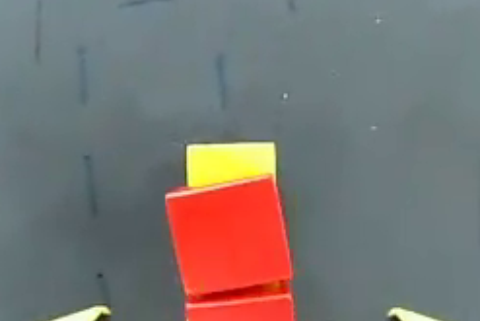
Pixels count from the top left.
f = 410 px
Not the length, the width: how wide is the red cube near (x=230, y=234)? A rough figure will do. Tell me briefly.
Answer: The red cube near (x=230, y=234) is roughly 30 mm across.
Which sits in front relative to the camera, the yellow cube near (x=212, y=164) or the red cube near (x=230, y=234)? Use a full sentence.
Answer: In this photo, of the yellow cube near (x=212, y=164) and the red cube near (x=230, y=234), the one closer to the camera is the red cube.
